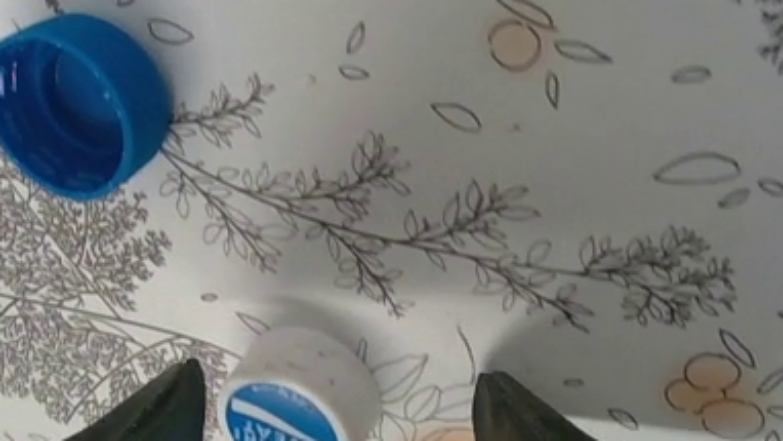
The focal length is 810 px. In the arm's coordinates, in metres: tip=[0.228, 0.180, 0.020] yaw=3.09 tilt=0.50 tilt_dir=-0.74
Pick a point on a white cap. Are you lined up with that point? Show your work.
White cap: at (298, 401)
Where the gripper would land: (338, 383)
Error right in the image ≈ -0.004 m
Error up in the image ≈ 0.001 m
Image right, in the arm's axes = (cos(yaw), sin(yaw)) = (cos(3.09), sin(3.09)) = (-0.999, 0.052)
Image up, in the arm's axes = (-sin(yaw), cos(yaw)) = (-0.052, -0.999)
Move = error right × image right + error up × image up = -0.004 × (-0.999, 0.052) + 0.001 × (-0.052, -0.999) = (0.004, -0.001) m
New position = tip + move = (0.228, 0.180) + (0.004, -0.001) = (0.232, 0.179) m
Distance to move = √(0.004² + (-0.001)²) = 0.004 m
Lined up (within 0.02 m)? 0.004 < 0.02, so yes
